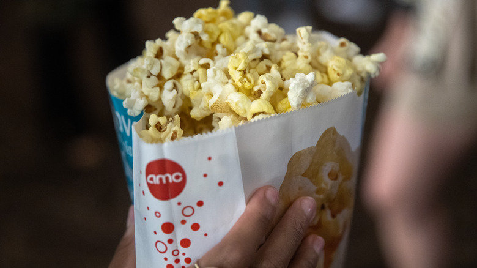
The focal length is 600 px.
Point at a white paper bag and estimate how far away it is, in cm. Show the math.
Pixel: (224, 178)
Edge pixels: (136, 224), (366, 103)
Size in pixels = sqrt((366 - 136)**2 + (224 - 103)**2) = 260 px
Physical size ~ 15.8 cm
Distance from the camera = focal length * physical size / size in pixels = 600 * 15.8 / 260 = 36.5 cm
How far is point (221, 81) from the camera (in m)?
0.380
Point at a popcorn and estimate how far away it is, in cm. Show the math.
Pixel: (162, 129)
Edge pixels: (139, 133), (180, 125)
Size in pixels = sqrt((180 - 139)**2 + (133 - 125)**2) = 42 px
Physical size ~ 2.5 cm
Distance from the camera = focal length * physical size / size in pixels = 600 * 2.5 / 42 = 35.7 cm
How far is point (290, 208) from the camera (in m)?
0.399
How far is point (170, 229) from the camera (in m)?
0.359
